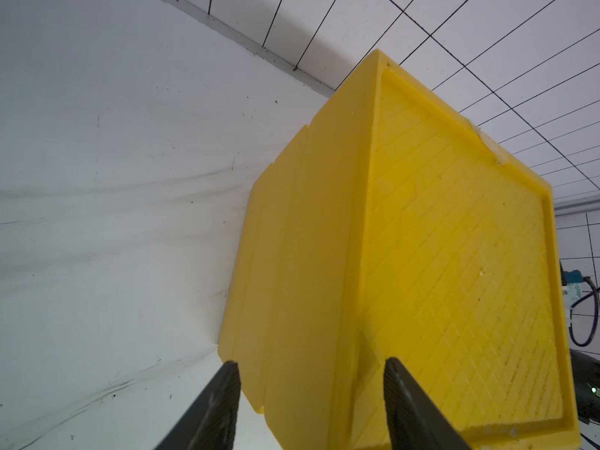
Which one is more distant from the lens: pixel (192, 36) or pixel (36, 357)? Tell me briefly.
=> Pixel (192, 36) is farther.
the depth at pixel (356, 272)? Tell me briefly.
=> Its depth is about 10.3 centimeters.
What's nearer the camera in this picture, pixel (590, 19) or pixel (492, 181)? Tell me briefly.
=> Should be pixel (492, 181).
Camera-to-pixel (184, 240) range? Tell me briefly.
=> Close to 27.7 centimeters.
